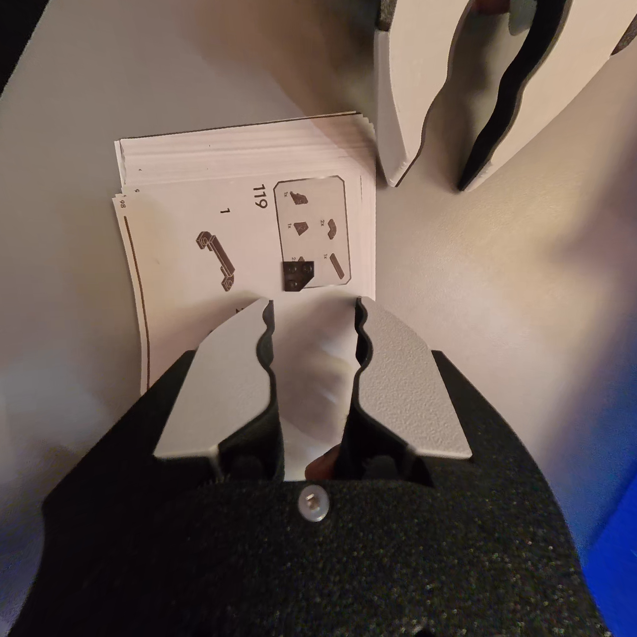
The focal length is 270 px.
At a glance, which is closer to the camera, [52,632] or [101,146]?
[52,632]

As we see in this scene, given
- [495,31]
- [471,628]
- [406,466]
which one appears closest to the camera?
[471,628]

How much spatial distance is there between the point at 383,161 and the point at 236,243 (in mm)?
84

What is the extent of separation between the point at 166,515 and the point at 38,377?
18.7 centimetres

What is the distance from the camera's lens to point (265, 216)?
0.143 m

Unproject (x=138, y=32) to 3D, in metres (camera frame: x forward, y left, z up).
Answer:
(0.130, 0.087, 0.139)

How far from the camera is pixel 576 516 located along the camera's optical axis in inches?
6.52

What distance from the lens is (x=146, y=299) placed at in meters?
0.154

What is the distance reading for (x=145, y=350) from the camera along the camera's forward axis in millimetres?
159

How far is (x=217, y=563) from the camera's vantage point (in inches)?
1.68

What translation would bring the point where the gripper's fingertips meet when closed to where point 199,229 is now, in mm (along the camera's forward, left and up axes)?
(1, 63, 40)

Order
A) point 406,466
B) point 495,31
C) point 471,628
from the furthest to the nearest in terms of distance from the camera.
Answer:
point 495,31 > point 406,466 > point 471,628

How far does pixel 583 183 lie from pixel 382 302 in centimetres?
11.4

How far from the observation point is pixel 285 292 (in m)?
0.148

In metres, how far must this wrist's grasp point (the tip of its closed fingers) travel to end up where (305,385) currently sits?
0.050

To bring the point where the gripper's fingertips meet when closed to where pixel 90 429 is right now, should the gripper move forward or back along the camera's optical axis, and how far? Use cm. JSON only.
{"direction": "forward", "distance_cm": 2.6}

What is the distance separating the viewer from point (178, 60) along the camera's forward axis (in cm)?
13.1

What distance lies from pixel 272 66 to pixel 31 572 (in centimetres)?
36.4

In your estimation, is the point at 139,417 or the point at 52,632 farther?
the point at 139,417

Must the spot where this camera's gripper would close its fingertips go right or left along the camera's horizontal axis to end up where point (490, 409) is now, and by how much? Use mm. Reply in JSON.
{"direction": "right", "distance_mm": 49}

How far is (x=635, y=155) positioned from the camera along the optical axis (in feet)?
0.426

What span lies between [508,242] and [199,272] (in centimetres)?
16.7

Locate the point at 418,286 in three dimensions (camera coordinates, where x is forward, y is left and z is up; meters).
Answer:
(0.146, -0.054, 0.017)

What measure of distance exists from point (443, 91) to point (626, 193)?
10.4cm

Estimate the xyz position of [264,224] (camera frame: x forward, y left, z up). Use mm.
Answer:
(144, 29, 50)

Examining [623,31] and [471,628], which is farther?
[623,31]

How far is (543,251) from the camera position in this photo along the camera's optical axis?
140 millimetres
